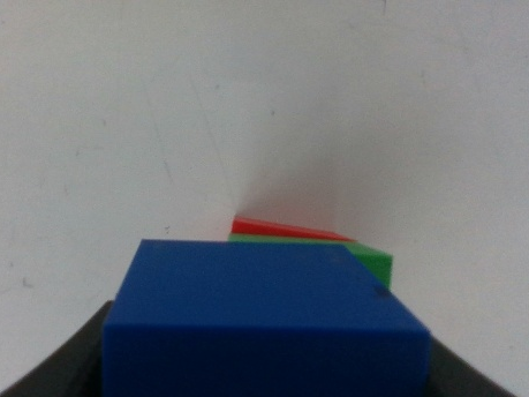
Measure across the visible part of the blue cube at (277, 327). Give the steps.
Physical size ≈ 5.6 cm
Edges: (104, 327), (425, 327)
Size in the image = 425 − 104 = 321 px
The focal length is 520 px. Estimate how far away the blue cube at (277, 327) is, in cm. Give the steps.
Distance from the camera = focal length × physical size / size in the image = 520 × 5.6 / 321 = 9.1 cm
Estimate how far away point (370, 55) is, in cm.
24.9
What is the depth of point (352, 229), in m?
0.247
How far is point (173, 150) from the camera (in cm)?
24.7
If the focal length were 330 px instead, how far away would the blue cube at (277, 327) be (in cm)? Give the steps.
Distance from the camera = focal length × physical size / size in the image = 330 × 5.6 / 321 = 5.8 cm
